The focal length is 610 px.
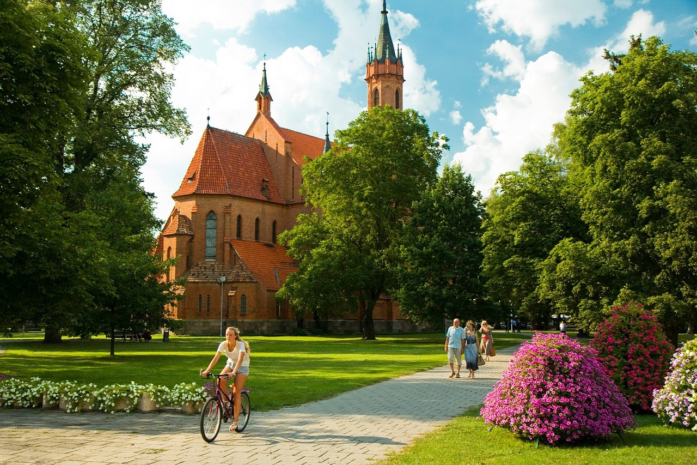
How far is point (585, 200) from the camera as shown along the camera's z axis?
2484 centimetres

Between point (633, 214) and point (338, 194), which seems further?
point (338, 194)

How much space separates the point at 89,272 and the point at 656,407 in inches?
610

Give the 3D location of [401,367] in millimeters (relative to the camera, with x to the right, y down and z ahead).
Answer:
(1830, 4655, 21078)

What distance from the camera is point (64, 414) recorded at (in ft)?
39.3

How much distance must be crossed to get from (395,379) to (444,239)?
20.8 meters

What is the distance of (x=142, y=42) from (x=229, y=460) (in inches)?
1237

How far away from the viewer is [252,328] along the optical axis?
1930 inches

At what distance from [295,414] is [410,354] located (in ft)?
56.7

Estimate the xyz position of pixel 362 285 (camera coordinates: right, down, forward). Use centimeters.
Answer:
(93, 343, 3925)

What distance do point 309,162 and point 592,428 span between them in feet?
117

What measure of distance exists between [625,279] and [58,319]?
20374 millimetres

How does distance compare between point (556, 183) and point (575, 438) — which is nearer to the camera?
point (575, 438)

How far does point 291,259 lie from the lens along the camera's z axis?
5444cm

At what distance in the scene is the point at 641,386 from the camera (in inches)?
426

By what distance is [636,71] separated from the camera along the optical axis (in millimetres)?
24016

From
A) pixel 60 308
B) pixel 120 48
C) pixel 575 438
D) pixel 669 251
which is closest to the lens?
pixel 575 438

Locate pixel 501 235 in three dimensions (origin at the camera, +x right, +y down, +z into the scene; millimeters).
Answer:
(7744, 166, 31000)

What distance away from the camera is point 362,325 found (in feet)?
174

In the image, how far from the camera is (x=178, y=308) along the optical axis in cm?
4828

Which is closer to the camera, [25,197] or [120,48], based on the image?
[25,197]

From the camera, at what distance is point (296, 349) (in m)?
31.8

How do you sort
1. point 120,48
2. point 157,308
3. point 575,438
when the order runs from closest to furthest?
1. point 575,438
2. point 157,308
3. point 120,48
